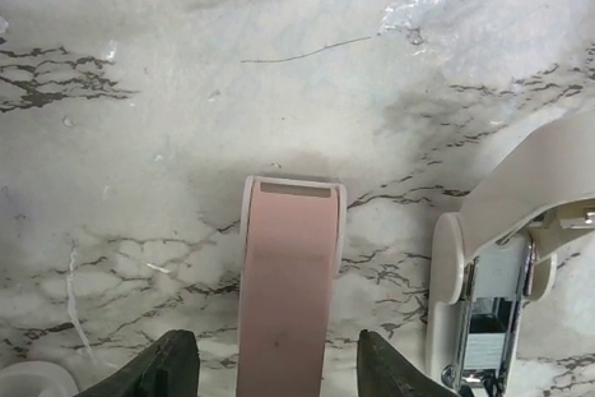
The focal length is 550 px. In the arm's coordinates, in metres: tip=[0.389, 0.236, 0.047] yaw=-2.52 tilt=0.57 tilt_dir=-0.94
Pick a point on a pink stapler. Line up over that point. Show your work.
Pink stapler: at (293, 209)
Spot straight below the gripper: (275, 343)
Error right in the image ≈ 0.005 m
Error up in the image ≈ 0.037 m
Image right, in the arm's axes = (cos(yaw), sin(yaw)) = (cos(-2.52), sin(-2.52)) = (-0.813, -0.582)
Image up, in the arm's axes = (-sin(yaw), cos(yaw)) = (0.582, -0.813)
Move = error right · image right + error up · image up = 0.005 · (-0.813, -0.582) + 0.037 · (0.582, -0.813) = (0.017, -0.033) m
Goal = tip + move = (0.389, 0.236) + (0.017, -0.033) = (0.406, 0.203) m
Distance to move = √(0.017² + (-0.033)²) = 0.037 m
Lined up already (within 0.02 m)? 0.037 ≥ 0.02, so no
